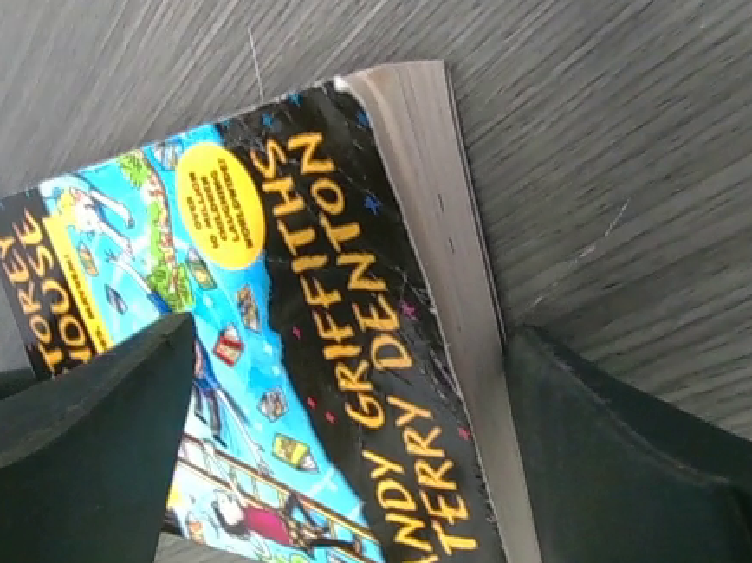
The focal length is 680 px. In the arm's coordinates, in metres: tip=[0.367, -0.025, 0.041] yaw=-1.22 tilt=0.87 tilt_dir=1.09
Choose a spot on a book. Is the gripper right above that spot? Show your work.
Book: at (307, 222)
Where the gripper would land: (348, 330)
Error right in the picture ≈ -0.008 m
Error up in the picture ≈ 0.023 m
Picture right, in the arm's axes = (cos(yaw), sin(yaw)) = (cos(-1.22), sin(-1.22)) = (0.344, -0.939)
Picture up, in the arm's axes = (-sin(yaw), cos(yaw)) = (0.939, 0.344)
Move = error right · picture right + error up · picture up = -0.008 · (0.344, -0.939) + 0.023 · (0.939, 0.344) = (0.019, 0.015) m
Target = tip + move = (0.367, -0.025) + (0.019, 0.015) = (0.386, -0.010) m
Distance to move = √(0.019² + 0.015²) = 0.024 m
Lined up (within 0.02 m)? 0.024 ≥ 0.02, so no
